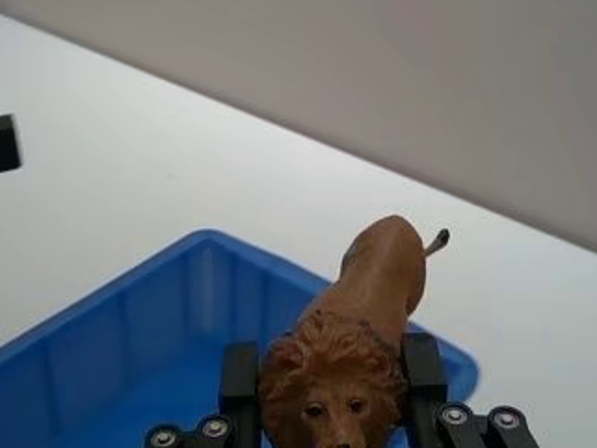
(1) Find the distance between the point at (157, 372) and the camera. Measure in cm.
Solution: I'd estimate 41.4 cm.
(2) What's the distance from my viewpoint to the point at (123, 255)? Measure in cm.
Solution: It's 51.2 cm away.
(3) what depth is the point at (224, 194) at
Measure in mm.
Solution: I'd say 584 mm.
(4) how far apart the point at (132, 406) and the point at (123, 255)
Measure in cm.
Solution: About 14.4 cm apart.
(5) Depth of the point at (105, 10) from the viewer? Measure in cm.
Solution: The point at (105, 10) sits about 78.8 cm away.
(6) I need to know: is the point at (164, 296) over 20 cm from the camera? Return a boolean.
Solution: True
